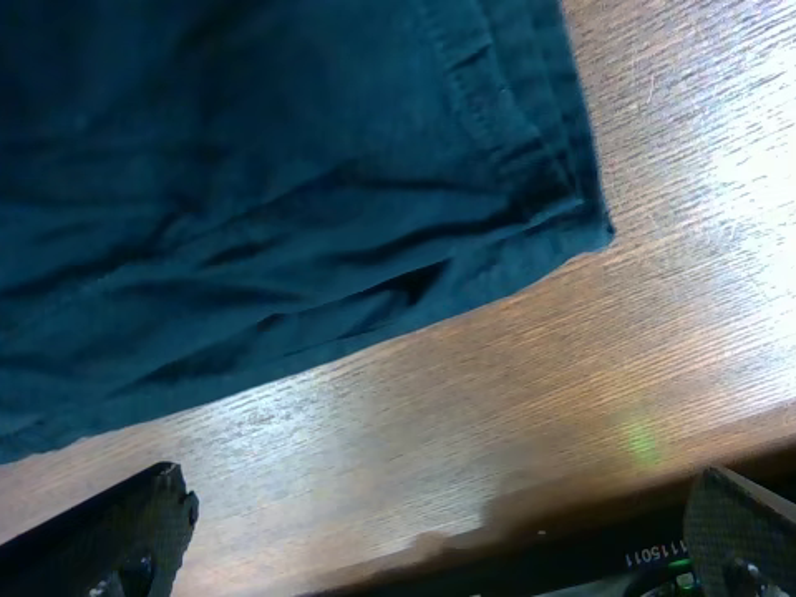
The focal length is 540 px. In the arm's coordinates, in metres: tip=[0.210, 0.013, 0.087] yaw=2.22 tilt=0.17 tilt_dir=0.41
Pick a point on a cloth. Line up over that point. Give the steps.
Cloth: at (237, 183)
Spot straight below the gripper: (451, 241)
Offset right in the image ≈ -0.067 m
Offset up in the image ≈ 0.017 m
Image right, in the arm's axes = (cos(yaw), sin(yaw)) = (cos(2.22), sin(2.22)) = (-0.605, 0.797)
Image up, in the arm's axes = (-sin(yaw), cos(yaw)) = (-0.797, -0.605)
Move = offset right * image right + offset up * image up = -0.067 * (-0.605, 0.797) + 0.017 * (-0.797, -0.605) = (0.027, -0.064) m
Goal = tip + move = (0.210, 0.013) + (0.027, -0.064) = (0.237, -0.051) m
Distance to move = sqrt(0.027^2 + (-0.064)^2) = 0.069 m
Lined up to begin with (within 0.02 m)? 0.069 >= 0.02, so no
